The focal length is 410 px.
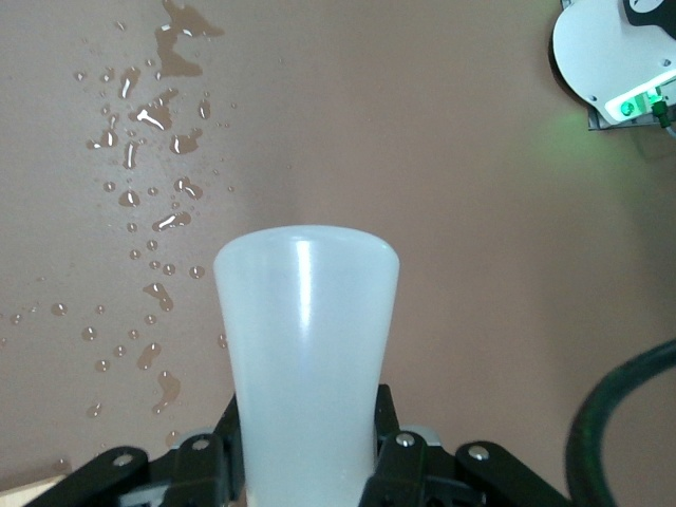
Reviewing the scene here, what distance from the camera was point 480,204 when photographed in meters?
0.46

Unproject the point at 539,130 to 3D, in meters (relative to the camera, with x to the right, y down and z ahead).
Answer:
(0.244, -0.153, 0.499)

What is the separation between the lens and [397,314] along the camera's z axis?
0.42 meters

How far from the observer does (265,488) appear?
12.3 cm

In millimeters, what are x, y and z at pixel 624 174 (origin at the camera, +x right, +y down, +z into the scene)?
(371, -105, 528)

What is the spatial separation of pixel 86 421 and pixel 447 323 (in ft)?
1.13

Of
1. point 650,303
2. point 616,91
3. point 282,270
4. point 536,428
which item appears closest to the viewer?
point 282,270

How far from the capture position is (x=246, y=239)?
0.423 ft

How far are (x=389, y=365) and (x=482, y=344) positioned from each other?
0.360ft

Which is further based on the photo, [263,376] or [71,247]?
[71,247]

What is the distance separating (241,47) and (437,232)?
27.9 cm

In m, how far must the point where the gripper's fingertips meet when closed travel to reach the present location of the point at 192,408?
0.24

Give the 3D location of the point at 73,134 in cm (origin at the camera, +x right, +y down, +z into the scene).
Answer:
(-23.6, -10.7, 35.8)

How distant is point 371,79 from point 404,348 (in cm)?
28.9

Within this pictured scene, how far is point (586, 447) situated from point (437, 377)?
17.6 centimetres

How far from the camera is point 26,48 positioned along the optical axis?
356 mm

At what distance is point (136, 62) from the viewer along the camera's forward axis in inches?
14.96

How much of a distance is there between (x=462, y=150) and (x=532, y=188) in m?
0.10

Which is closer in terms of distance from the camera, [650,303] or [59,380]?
[59,380]

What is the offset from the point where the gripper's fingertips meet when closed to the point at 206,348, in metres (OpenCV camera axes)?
(-0.109, 0.024, 0.202)

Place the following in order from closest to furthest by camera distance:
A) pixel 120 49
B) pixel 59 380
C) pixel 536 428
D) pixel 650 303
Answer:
pixel 59 380
pixel 120 49
pixel 536 428
pixel 650 303

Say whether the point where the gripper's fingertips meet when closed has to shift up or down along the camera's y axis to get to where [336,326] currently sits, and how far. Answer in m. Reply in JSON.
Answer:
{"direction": "up", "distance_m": 0.038}

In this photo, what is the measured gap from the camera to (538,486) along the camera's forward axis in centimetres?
9.4

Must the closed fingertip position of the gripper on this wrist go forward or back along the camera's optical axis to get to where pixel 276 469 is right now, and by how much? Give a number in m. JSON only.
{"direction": "back", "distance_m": 0.043}

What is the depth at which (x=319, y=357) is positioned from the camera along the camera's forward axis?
121 mm

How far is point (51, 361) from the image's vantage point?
332 millimetres

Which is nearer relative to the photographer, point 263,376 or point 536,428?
point 263,376
